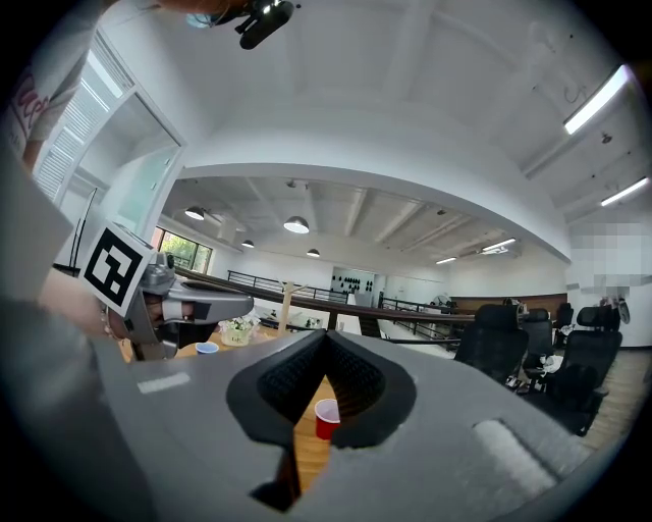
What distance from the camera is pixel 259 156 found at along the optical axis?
1363 mm

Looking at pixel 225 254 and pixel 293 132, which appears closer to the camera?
pixel 293 132

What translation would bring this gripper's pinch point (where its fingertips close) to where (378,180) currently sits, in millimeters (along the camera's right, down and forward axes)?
(509, -767, 1259)

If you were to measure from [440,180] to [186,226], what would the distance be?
6243mm

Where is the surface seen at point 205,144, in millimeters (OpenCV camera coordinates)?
(-1634, -1493, 1486)

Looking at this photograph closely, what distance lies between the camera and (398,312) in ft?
3.622

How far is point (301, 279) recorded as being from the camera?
677.7 cm

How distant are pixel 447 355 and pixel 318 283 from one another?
5304 millimetres

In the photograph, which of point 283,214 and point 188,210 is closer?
point 188,210

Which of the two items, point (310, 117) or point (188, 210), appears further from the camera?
point (188, 210)

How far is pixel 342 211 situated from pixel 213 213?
4.135 m

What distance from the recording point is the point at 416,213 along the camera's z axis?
4.112 m

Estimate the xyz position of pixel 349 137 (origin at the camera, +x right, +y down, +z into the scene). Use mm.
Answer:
(253, -1267, 1415)

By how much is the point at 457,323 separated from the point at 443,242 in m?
5.498

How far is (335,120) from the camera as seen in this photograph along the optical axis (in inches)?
58.55

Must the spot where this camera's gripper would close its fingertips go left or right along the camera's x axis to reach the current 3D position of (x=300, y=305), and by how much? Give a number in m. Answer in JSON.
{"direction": "left", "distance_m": 0.192}

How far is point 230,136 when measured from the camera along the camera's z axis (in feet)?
4.908

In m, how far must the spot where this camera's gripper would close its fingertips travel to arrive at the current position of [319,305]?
1.046

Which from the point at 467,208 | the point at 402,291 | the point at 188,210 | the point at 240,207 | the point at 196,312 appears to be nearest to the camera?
the point at 196,312

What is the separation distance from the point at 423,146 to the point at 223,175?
7.861ft

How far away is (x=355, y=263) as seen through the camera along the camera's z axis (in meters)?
6.615

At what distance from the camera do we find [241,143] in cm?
144.0

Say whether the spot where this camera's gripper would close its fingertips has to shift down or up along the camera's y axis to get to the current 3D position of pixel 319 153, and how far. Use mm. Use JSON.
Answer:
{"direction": "up", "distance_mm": 1047}

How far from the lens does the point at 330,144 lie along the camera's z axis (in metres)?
1.387

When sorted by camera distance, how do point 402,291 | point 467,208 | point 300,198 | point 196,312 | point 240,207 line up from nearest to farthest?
point 196,312 → point 467,208 → point 300,198 → point 240,207 → point 402,291

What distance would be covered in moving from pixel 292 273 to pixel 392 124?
20.724ft

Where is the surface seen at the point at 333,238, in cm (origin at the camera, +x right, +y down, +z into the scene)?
(32.5, -76.2, 690.7)
